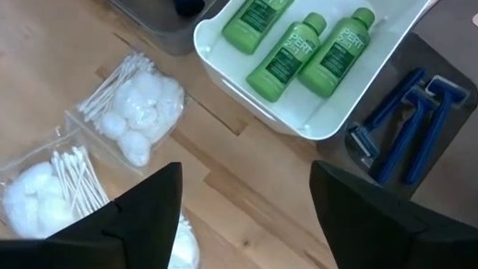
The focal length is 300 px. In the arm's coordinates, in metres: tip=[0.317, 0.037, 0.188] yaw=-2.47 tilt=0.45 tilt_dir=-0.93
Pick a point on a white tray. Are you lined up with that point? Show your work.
White tray: at (411, 18)
Going straight down, the gripper lands at: (232, 163)
Error right in the picture ≈ 0.152 m
Error up in the picture ≈ 0.127 m
Picture right, in the arm's axes = (cos(yaw), sin(yaw)) = (cos(-2.47), sin(-2.47)) = (-0.783, -0.622)
Picture up, in the arm's axes = (-sin(yaw), cos(yaw)) = (0.622, -0.783)
Move = error right · picture right + error up · picture up = 0.152 · (-0.783, -0.622) + 0.127 · (0.622, -0.783) = (-0.040, -0.194) m
Target = tip + move = (0.317, 0.037) + (-0.040, -0.194) = (0.277, -0.157) m
Distance to move = √((-0.040)² + (-0.194)²) = 0.198 m
Lined up (within 0.02 m)? 0.198 ≥ 0.02, so no
